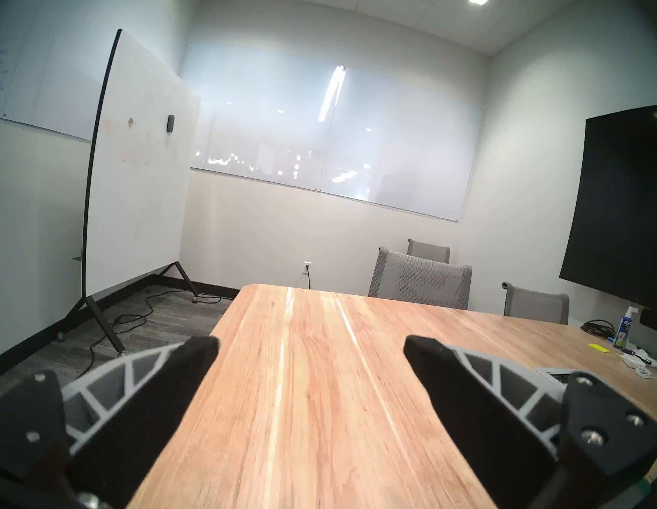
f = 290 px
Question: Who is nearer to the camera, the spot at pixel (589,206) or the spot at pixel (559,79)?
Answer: The spot at pixel (589,206).

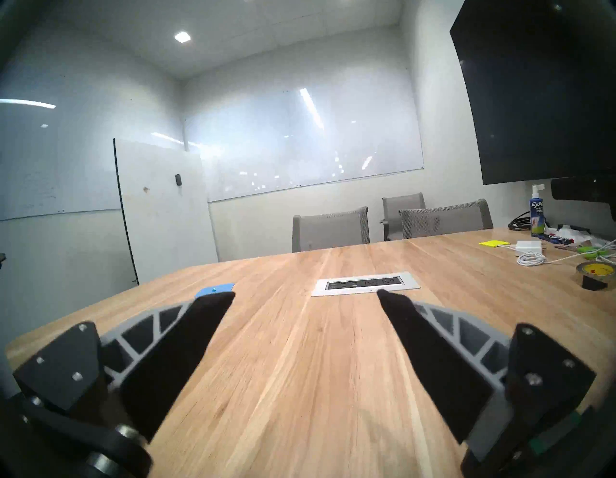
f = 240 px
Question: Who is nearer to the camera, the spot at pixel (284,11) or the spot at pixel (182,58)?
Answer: The spot at pixel (284,11).

